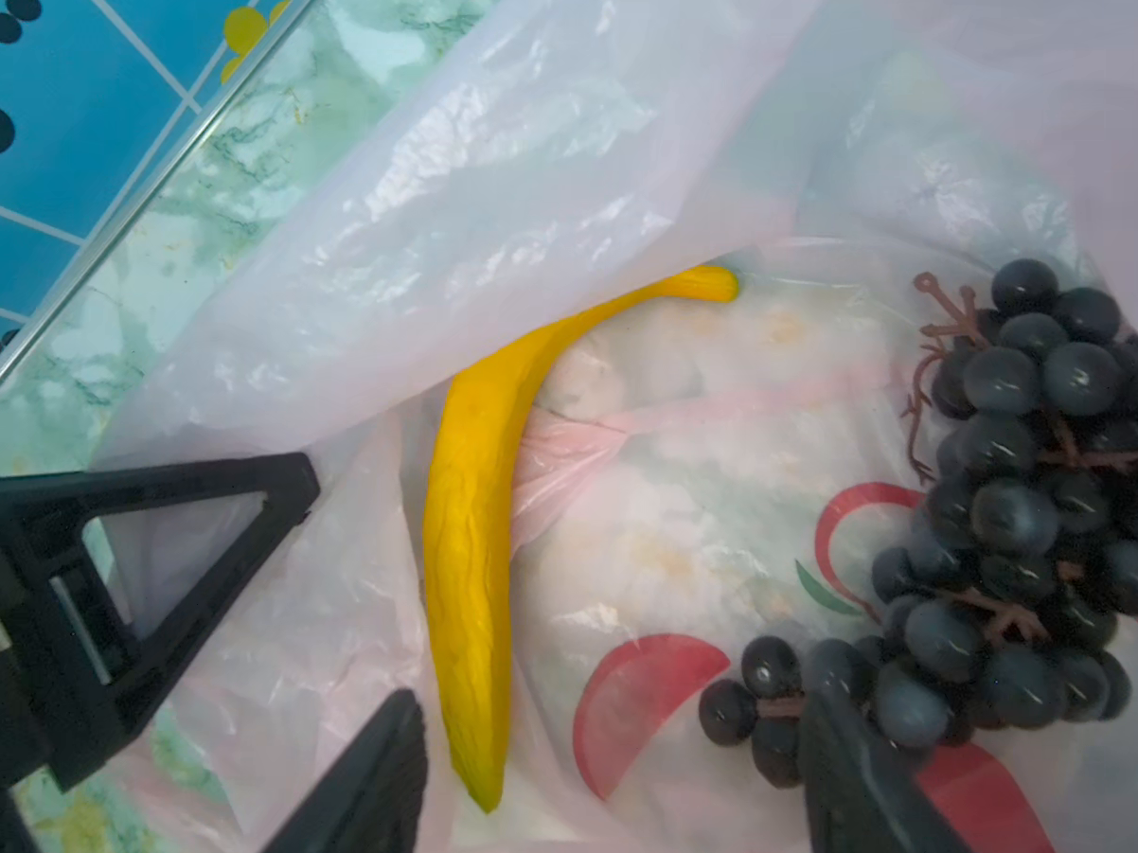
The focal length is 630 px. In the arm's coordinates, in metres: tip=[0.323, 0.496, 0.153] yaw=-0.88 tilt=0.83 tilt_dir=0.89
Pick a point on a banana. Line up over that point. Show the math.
Banana: at (476, 556)
Where the gripper would land: (679, 658)
Gap right in the picture ≈ -0.063 m
Gap up in the picture ≈ 0.030 m
Picture right, in the arm's axes = (cos(yaw), sin(yaw)) = (cos(-0.88), sin(-0.88)) = (0.637, -0.771)
Picture up, in the arm's axes = (-sin(yaw), cos(yaw)) = (0.771, 0.637)
Move = gap right * picture right + gap up * picture up = -0.063 * (0.637, -0.771) + 0.030 * (0.771, 0.637) = (-0.017, 0.068) m
Goal = tip + move = (0.323, 0.496) + (-0.017, 0.068) = (0.306, 0.564) m
Length of the move = sqrt((-0.017)^2 + 0.068^2) = 0.070 m
Lined up already (within 0.02 m)? 0.070 >= 0.02, so no
